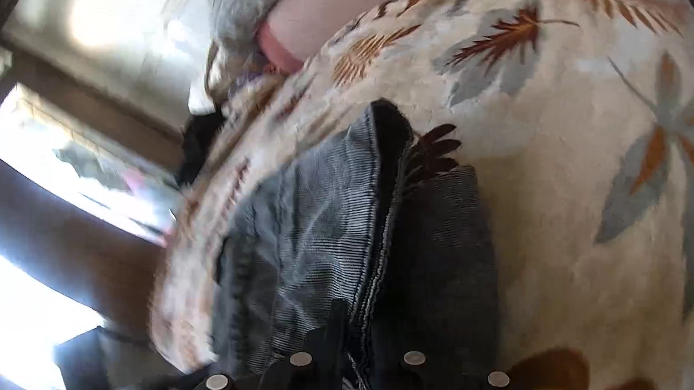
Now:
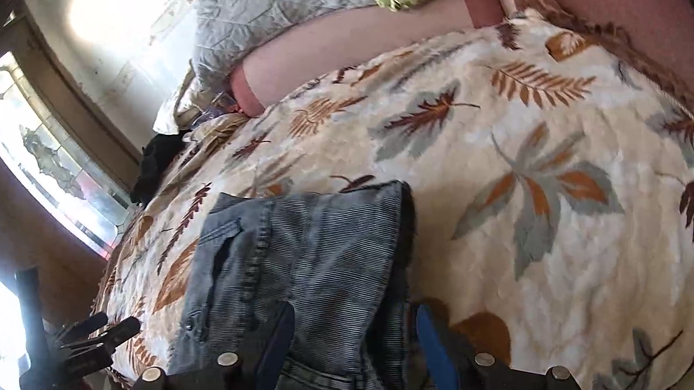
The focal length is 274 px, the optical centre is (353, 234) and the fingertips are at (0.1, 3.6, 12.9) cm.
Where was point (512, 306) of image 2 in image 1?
[671, 368]
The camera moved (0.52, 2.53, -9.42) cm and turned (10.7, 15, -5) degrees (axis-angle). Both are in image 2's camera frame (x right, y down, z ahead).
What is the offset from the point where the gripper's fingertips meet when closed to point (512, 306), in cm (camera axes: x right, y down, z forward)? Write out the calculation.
In image 1: (671, 368)
Lens distortion: too large to triangulate
Depth ~ 14.9 cm
Right of the camera ~ 10.2 cm
Down from the camera ~ 4.6 cm
Offset = (right, down, depth) - fingertips = (10.2, 4.6, 14.9) - (0.1, 3.6, 12.9) = (10.1, 1.0, 2.0) cm
Between the fingers? no
